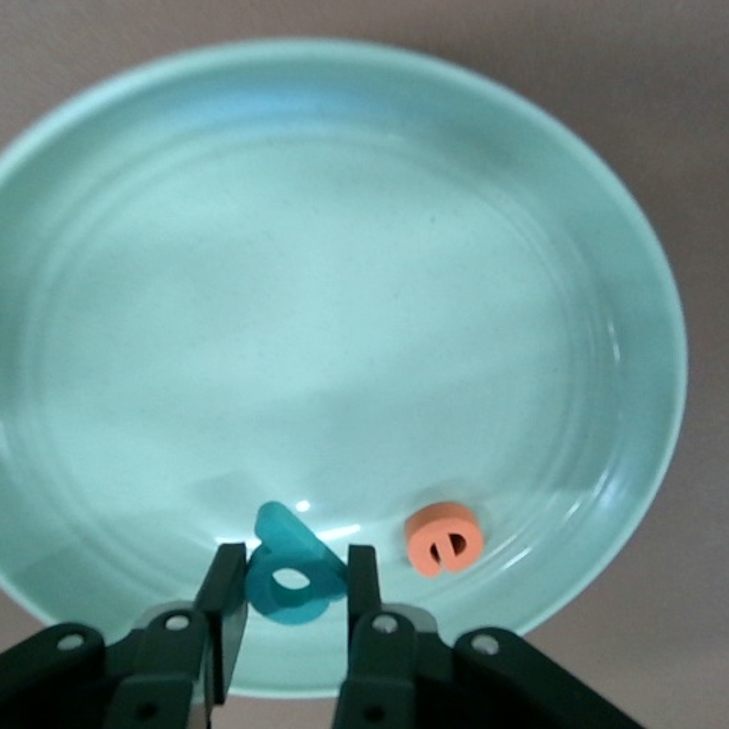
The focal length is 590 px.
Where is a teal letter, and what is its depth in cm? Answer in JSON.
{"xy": [293, 568], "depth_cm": 14.2}
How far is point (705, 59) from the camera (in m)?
0.138
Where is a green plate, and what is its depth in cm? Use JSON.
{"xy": [289, 228], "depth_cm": 14.8}
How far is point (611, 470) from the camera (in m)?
0.171
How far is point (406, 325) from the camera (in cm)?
16.3
